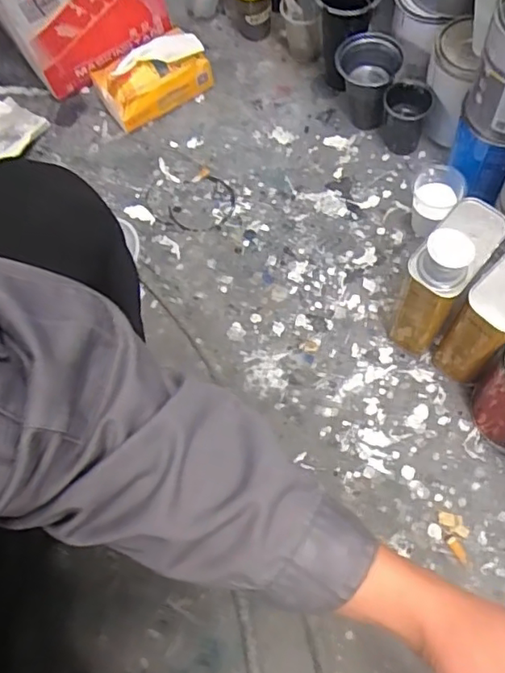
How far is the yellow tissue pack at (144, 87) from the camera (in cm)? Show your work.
Endpoints: (104, 105), (204, 50)
True span ~ 17.1 cm
Apparent span = sqrt((204 - 104)**2 + (105 - 50)**2) = 114 px
Focal length ~ 580 px
Depth = focal length * true span / apparent span = 580 * 17.1 / 114 = 87.0 cm
